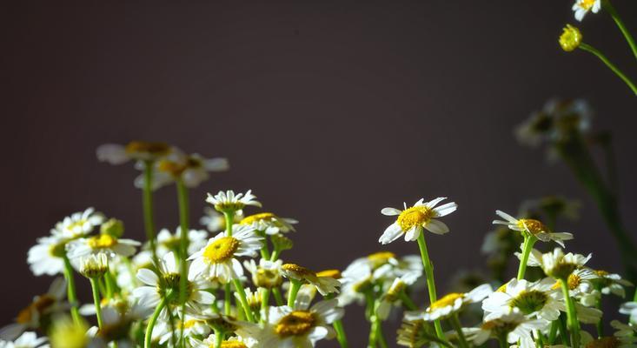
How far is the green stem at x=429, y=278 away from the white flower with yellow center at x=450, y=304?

The straight-line distance between the green stem at x=429, y=278 and the white flower with yellow center at x=450, y=304 is 18 millimeters.

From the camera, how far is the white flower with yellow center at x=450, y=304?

The camera depth at the white flower with yellow center at x=450, y=304 is 233 millimeters.

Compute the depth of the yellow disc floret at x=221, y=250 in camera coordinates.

From where the picture was taken, the yellow disc floret at x=221, y=250 is about 251 millimeters away.

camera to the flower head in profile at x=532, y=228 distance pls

The picture puts the flower head in profile at x=532, y=228 at a depth of 258 millimeters.

